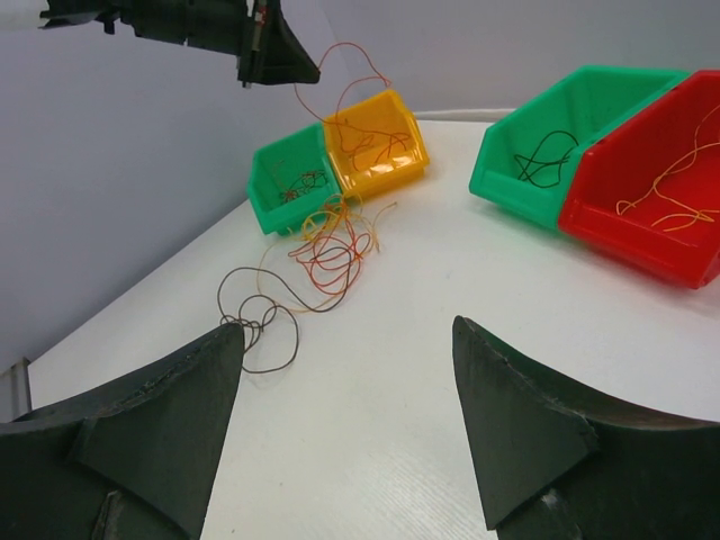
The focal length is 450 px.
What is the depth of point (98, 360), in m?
0.58
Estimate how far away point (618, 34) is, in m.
0.49
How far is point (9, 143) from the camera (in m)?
0.59
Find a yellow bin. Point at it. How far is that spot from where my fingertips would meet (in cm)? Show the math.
Where the fingertips would meet: pixel (346, 330), depth: about 14.9 cm
Yellow bin: pixel (374, 140), depth: about 71.1 cm
Ahead = object depth - fingertip depth = 71.1 - 14.9 = 56.2 cm
Right of the fingertips: about 2.4 cm
Down from the fingertips: about -23.2 cm
Distance = sqrt(ahead^2 + right^2 + down^2) = sqrt(56.2^2 + 2.4^2 + (-23.2)^2) = 60.8 cm
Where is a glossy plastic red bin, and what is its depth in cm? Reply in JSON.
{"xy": [619, 169], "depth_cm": 37.6}
